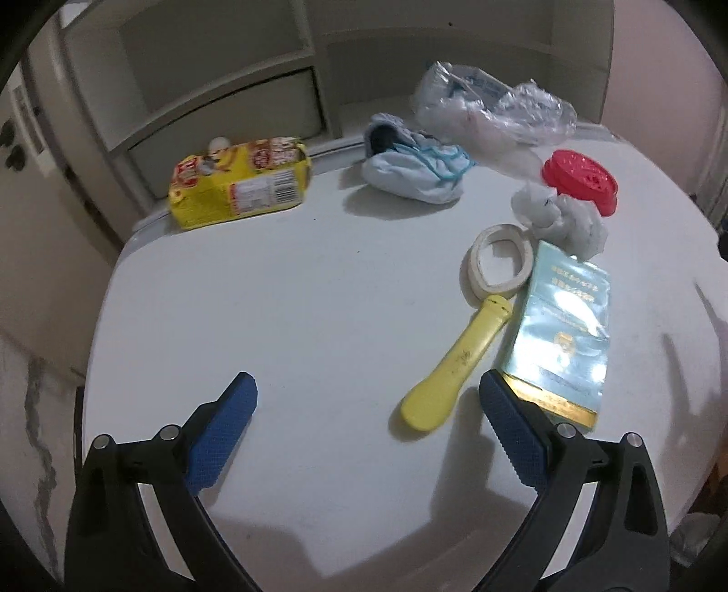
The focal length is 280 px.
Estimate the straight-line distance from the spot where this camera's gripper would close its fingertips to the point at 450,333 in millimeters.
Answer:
45

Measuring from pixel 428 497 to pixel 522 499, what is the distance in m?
0.043

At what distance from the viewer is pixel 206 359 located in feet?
0.458

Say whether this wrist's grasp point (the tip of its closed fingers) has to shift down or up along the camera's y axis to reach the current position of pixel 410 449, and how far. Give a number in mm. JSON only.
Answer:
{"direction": "down", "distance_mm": 30}

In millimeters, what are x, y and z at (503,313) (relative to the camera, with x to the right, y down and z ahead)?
(68, 8, 126)

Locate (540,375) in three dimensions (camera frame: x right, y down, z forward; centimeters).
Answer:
(7.8, 3.6, 10.5)

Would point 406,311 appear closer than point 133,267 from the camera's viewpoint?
Yes

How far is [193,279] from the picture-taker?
6.99 inches

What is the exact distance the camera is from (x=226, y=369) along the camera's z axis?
13.5cm

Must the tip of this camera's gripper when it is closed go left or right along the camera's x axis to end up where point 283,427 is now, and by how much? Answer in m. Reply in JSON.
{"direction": "left", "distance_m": 0.038}

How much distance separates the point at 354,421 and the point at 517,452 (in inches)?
2.76

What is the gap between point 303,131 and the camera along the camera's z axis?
268mm

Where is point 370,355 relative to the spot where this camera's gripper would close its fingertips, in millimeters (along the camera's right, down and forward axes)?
(2, -7, 1)

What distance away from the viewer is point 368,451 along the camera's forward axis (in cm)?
10.7

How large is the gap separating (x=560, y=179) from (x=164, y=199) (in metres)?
0.424

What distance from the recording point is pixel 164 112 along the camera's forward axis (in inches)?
7.16

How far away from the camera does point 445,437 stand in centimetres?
10.6

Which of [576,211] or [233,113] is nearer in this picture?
[576,211]

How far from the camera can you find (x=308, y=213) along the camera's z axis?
0.651 feet

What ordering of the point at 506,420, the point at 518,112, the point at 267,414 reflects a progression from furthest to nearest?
the point at 518,112
the point at 267,414
the point at 506,420

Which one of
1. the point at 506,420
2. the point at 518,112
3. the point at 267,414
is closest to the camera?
the point at 506,420

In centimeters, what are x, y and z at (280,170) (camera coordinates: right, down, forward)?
(-6.6, -9.7, 19.1)

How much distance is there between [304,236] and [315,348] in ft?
0.276

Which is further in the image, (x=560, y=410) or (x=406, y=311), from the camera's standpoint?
(x=406, y=311)

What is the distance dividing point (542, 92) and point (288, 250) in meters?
0.292

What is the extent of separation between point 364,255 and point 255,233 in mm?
89

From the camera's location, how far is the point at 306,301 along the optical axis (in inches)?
6.08
